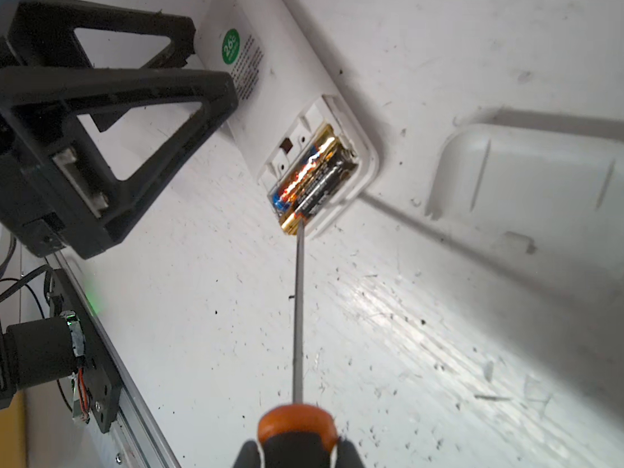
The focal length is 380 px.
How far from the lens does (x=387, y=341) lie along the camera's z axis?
0.149 meters

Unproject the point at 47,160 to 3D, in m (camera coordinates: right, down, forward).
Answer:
(-0.090, -0.023, 0.125)

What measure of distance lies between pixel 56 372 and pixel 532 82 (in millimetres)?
456

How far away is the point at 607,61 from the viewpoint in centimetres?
9.9

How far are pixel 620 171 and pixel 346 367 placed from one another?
0.115m

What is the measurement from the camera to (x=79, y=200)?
0.138 m

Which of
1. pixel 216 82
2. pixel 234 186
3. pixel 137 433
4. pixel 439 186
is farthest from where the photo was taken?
pixel 137 433

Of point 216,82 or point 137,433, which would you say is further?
point 137,433

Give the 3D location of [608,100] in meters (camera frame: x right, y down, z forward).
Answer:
(0.075, -0.032, 0.100)

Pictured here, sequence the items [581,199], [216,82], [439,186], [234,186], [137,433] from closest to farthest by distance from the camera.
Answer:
1. [581,199]
2. [439,186]
3. [216,82]
4. [234,186]
5. [137,433]

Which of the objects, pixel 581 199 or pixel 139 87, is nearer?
pixel 581 199

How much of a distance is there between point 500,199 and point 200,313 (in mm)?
190

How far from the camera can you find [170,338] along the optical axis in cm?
27.5

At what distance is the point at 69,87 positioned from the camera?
122 mm

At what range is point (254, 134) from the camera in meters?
0.168

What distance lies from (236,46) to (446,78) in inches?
3.81

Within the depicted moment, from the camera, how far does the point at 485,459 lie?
0.127m

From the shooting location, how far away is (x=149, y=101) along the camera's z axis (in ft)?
0.458

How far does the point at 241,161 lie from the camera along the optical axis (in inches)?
8.00

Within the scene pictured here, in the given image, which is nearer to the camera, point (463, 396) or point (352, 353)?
point (463, 396)

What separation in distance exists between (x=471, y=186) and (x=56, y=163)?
139mm

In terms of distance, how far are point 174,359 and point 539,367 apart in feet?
0.782

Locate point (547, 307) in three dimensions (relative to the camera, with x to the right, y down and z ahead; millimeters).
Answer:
(68, 20, 112)
